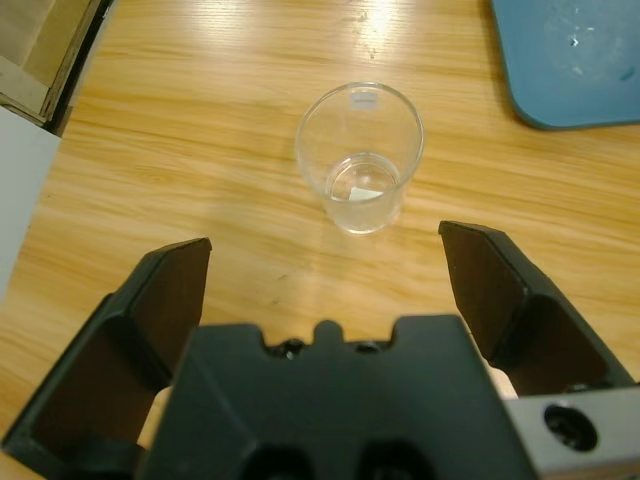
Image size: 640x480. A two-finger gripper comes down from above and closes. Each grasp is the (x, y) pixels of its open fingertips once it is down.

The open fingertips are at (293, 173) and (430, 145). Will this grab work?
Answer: Yes

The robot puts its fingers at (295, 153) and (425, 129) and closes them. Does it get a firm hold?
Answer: Yes

